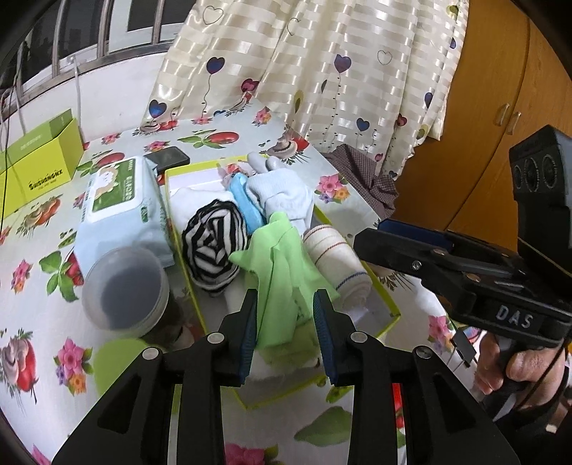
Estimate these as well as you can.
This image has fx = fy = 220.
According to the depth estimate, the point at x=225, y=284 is 16.3 centimetres from the camera.
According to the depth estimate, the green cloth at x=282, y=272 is 14.5 centimetres from the camera.
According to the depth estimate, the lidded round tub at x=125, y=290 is 12.0 centimetres from the camera.
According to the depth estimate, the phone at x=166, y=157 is 31.6 centimetres from the camera.
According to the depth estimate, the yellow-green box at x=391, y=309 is 17.6 centimetres from the camera.
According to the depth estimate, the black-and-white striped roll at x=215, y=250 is 15.7 centimetres from the camera.
